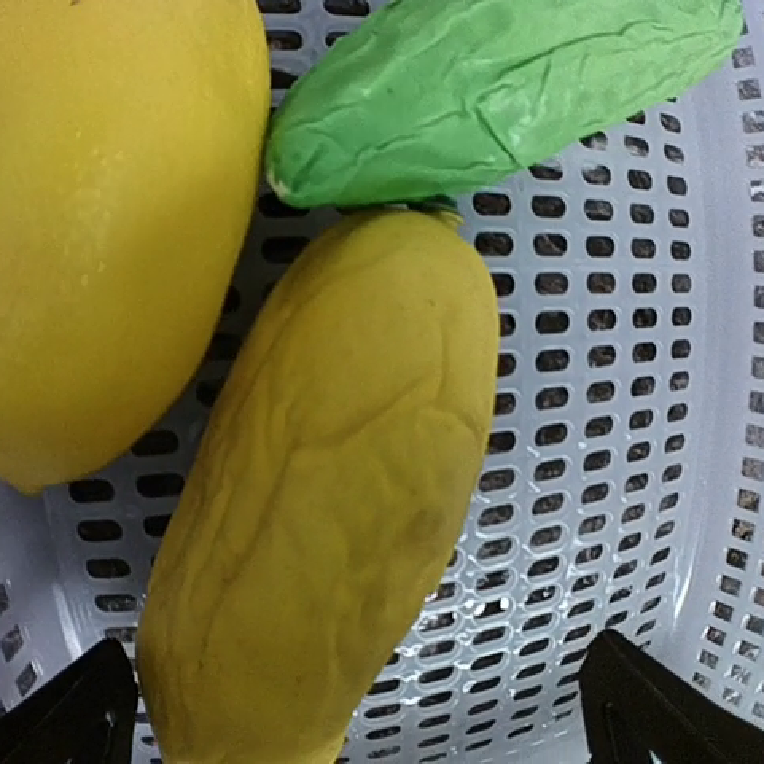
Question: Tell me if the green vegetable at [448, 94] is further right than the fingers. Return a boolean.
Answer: true

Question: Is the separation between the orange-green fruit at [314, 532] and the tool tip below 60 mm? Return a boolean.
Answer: true

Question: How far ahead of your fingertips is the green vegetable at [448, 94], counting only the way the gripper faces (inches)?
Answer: 1.0

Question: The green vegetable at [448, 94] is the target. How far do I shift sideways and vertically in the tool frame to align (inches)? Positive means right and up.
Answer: (0.5, 3.8)

